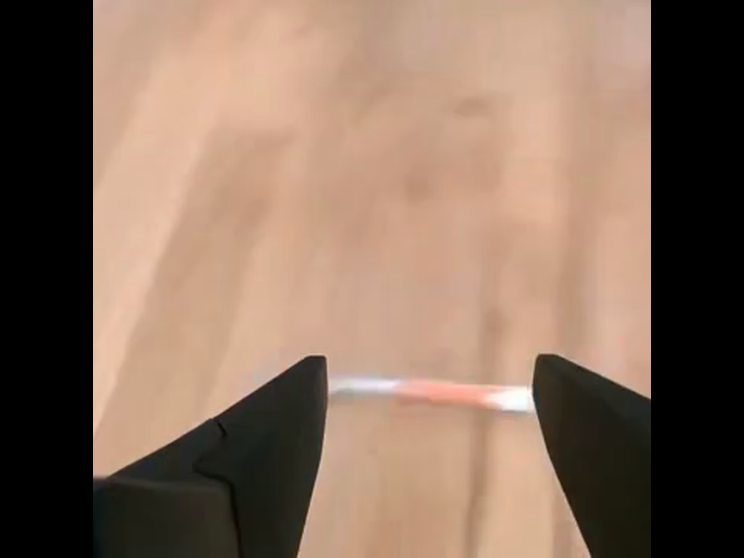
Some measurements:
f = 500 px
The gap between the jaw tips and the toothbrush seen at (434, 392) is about 17.0 centimeters.
